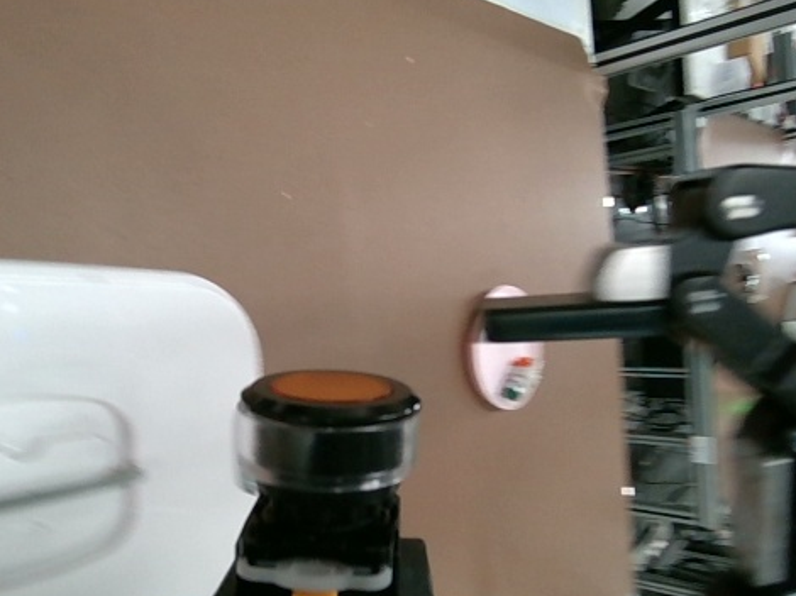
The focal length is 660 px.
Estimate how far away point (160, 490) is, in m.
0.40
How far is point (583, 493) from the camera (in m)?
1.21
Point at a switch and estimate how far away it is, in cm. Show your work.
Location: (329, 444)
Edge pixels: (238, 550), (395, 561)
Size in the image = √((395 - 238)² + (561 - 550)²) = 157 px
Physical size ≈ 2.8 cm
Distance = focal length · physical size / size in the image = 660 · 2.8 / 157 = 11.8 cm
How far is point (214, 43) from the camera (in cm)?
61.2
